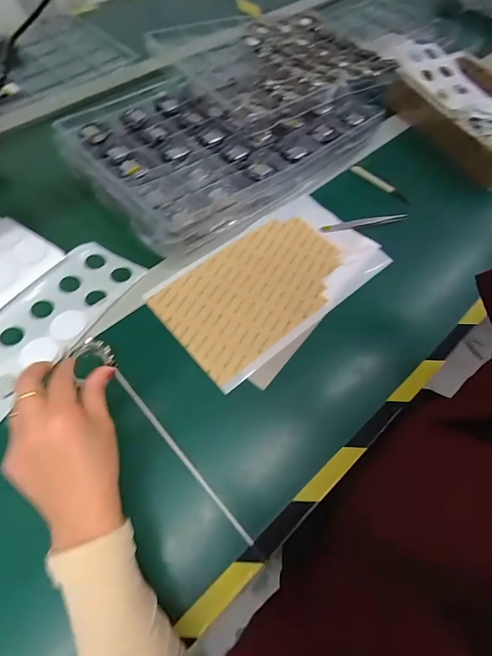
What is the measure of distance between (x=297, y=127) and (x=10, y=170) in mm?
517

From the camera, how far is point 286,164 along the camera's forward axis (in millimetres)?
532

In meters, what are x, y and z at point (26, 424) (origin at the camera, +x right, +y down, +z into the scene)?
(-0.161, 0.071, 0.264)

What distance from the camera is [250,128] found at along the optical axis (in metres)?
0.57

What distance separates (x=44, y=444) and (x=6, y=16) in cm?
171.4

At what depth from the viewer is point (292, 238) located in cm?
51.9

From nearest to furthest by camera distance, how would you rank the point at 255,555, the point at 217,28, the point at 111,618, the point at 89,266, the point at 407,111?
the point at 111,618
the point at 255,555
the point at 89,266
the point at 407,111
the point at 217,28

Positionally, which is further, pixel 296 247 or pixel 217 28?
pixel 217 28

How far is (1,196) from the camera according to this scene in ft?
1.97

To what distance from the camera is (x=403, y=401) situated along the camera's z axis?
41.9cm

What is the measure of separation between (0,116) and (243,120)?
43.8 centimetres

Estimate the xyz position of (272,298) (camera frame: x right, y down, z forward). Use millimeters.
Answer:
(34, -39, 466)

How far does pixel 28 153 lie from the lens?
67.9 centimetres

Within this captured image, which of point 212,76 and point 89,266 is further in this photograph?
point 212,76

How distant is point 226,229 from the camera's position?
0.49 metres

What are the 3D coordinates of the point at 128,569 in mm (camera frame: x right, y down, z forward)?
(-84, 174, 259)

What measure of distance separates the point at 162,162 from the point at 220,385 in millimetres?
339

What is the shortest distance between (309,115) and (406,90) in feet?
0.74

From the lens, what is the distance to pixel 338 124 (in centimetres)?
59.4

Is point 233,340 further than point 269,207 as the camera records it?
No

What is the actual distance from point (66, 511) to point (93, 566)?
0.138 feet

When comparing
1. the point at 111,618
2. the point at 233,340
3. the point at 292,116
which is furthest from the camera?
the point at 292,116

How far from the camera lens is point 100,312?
44.5 cm
